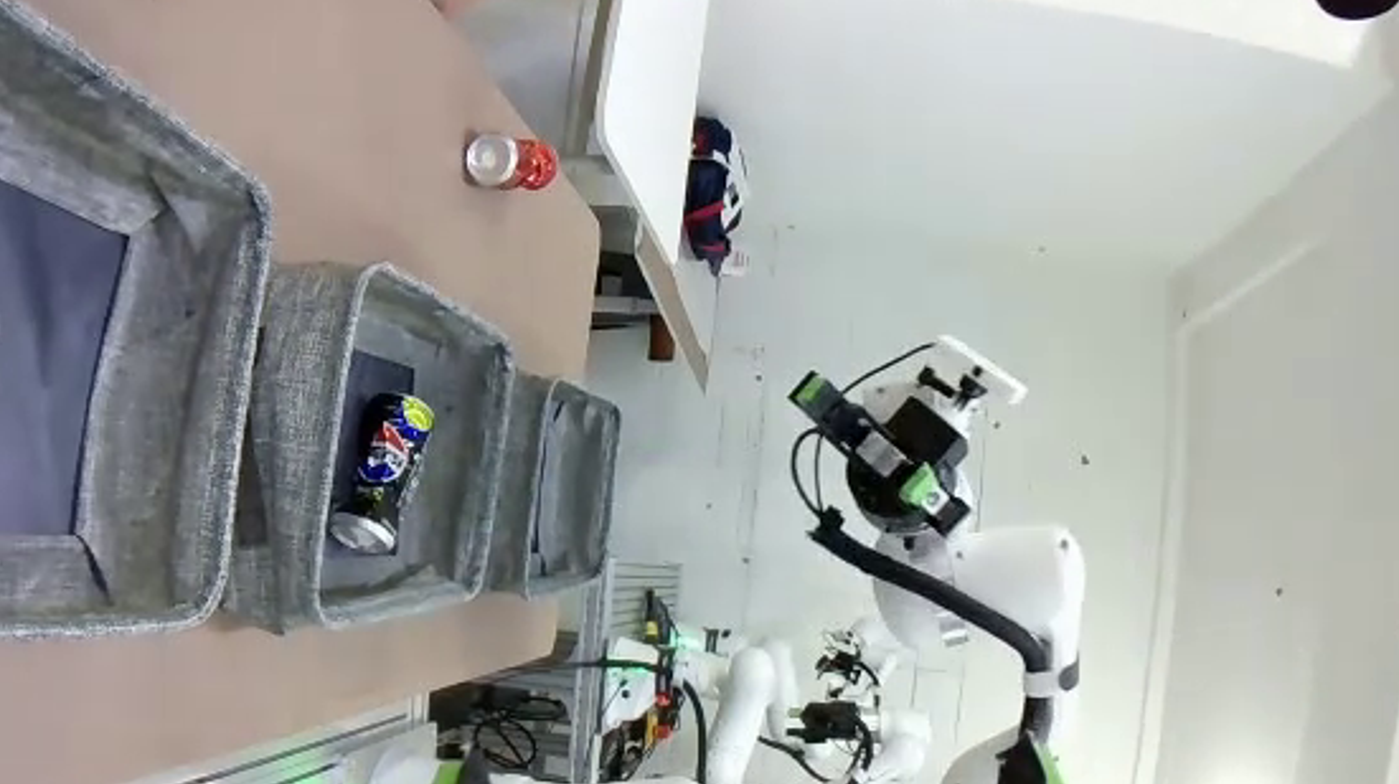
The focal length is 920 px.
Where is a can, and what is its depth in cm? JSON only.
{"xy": [397, 424], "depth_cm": 65.1}
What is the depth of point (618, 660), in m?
2.07
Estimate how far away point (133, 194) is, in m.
0.38
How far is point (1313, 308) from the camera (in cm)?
219.6
